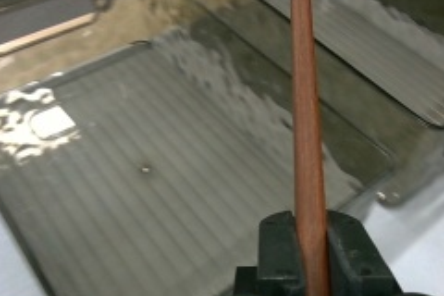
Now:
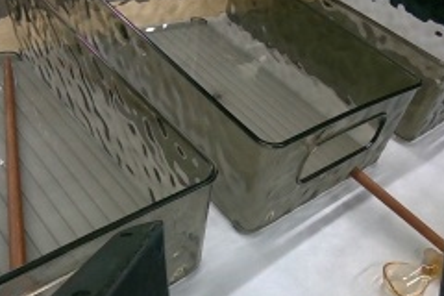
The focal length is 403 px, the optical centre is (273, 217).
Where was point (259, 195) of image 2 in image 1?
[413, 172]
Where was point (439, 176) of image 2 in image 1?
out of view
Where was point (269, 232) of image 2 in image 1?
[412, 204]
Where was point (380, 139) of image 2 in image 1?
out of view
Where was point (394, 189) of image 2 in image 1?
out of view
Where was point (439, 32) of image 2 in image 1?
out of view
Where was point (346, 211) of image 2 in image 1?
out of view
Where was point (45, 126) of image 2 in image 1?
[188, 113]
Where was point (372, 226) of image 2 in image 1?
out of view
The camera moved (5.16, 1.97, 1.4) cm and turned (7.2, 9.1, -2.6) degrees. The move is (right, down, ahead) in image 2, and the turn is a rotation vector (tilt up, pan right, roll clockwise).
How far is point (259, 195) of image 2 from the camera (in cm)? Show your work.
Same point in image 1: (413, 172)
Lens distortion: small
Corrected for the turn = (413, 172) rotated by (-7.2, -9.1, 2.6) degrees = (345, 228)
Shift in x = 345 - 259 = 86 px
Pixels from centre = 345 - 273 = 72 px
Depth = (focal length * move right - pixels from centre * move ahead) / shift = (403 * 5.16 - 72 * 1.4) / 86 = (2079.48 - 100.8) / 86 = 1978.68 / 86 = 23.0 cm
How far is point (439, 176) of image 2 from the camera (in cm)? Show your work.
Same point in image 1: out of view, so can't triangulate
Depth: about 34.1 cm
